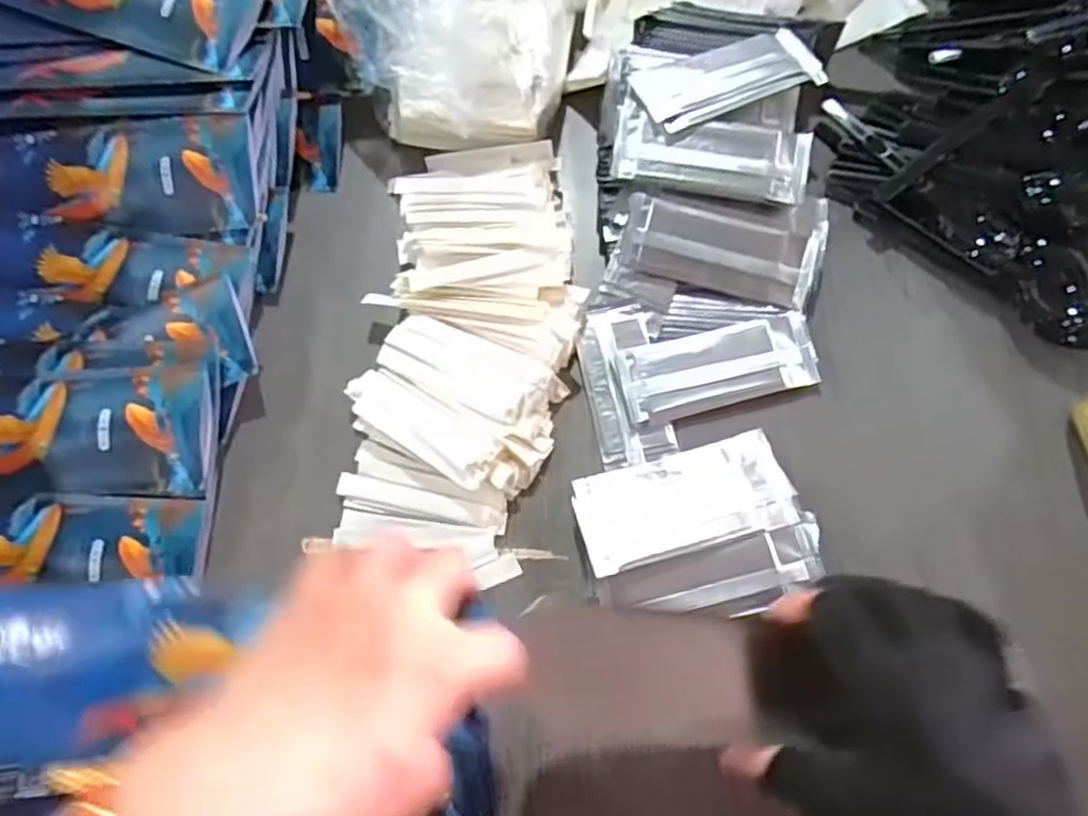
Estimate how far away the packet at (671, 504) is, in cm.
40.2
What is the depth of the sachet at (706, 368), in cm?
43.5
